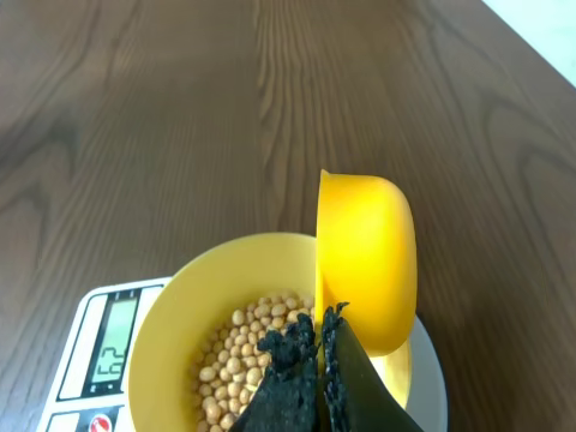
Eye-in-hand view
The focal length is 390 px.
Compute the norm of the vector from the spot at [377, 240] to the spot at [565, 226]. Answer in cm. The distance from the spot at [377, 240] to the spot at [565, 226] is 26.9 centimeters.
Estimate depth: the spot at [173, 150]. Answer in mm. The estimated depth of the spot at [173, 150] from the camera is 389 millimeters.
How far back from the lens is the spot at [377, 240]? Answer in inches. The distance between the lens and the spot at [377, 240] is 4.3 inches.
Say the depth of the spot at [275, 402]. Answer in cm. The z-distance from the camera to the spot at [275, 402] is 6.5 centimeters.
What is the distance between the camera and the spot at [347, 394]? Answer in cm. The estimated depth of the spot at [347, 394] from the camera is 6.3 centimeters.
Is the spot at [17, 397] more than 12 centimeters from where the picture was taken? yes
